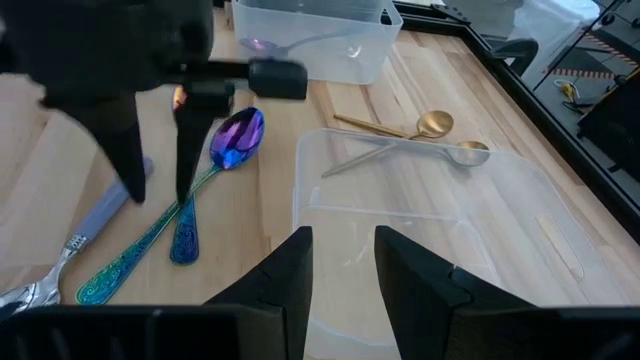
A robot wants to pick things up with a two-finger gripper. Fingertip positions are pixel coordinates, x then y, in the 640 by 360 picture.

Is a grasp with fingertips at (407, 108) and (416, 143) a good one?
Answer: No

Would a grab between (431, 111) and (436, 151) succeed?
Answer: Yes

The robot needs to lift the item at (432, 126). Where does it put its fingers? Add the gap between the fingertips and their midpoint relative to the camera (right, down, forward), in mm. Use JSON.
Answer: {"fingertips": [[413, 116], [453, 139]], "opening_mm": 54, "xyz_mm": [138, -65, 388]}

